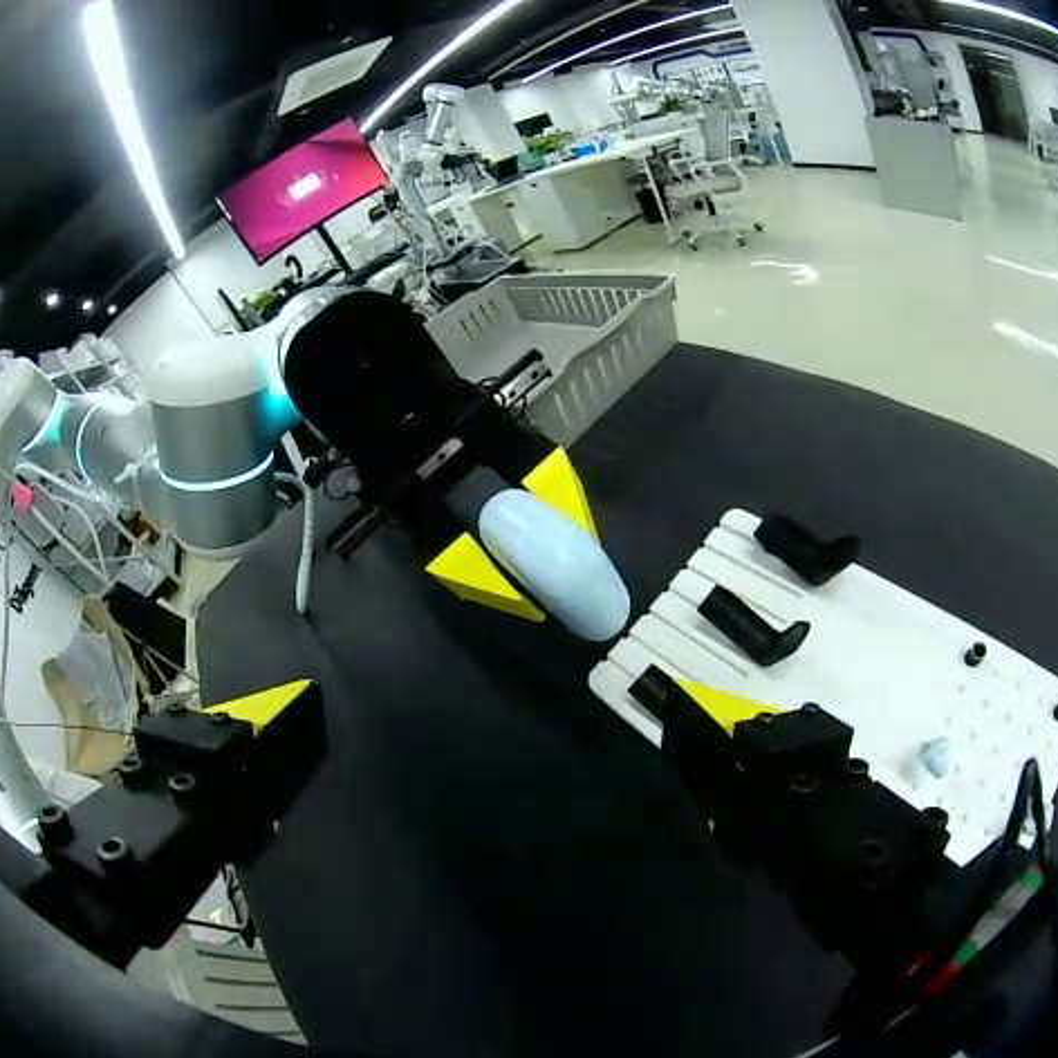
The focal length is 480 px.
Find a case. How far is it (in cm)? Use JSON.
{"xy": [559, 559], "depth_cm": 13.2}
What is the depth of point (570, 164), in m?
2.853
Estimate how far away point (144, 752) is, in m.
0.056
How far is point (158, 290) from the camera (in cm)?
403.8
